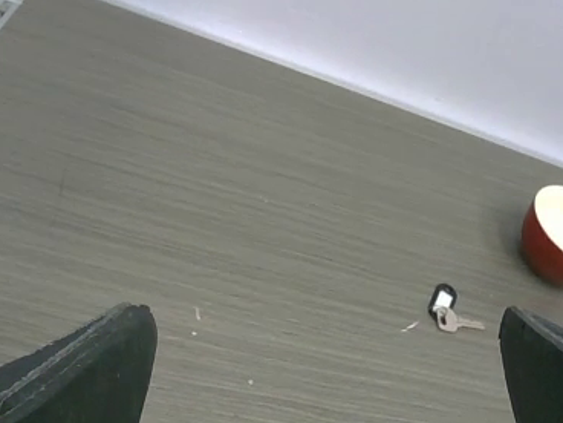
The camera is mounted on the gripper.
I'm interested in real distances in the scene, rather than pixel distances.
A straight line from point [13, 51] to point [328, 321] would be 38 cm long.
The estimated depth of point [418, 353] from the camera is 50 cm.
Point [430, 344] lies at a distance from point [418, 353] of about 2 cm.
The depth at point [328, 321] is 49 cm.
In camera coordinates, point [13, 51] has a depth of 59 cm.
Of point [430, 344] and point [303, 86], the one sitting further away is point [303, 86].
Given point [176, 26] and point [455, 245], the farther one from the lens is point [176, 26].
